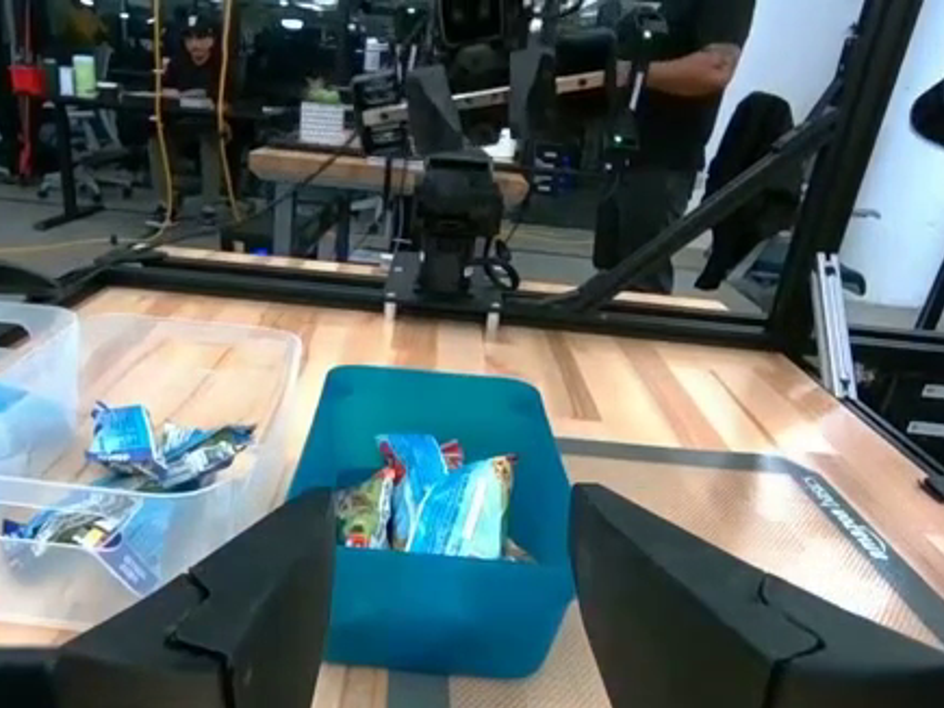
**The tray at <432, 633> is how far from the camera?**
28.5 centimeters.

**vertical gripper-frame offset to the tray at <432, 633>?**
Down 13.1 centimeters.

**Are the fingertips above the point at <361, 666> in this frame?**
Yes.

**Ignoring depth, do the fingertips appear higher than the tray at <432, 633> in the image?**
Yes.

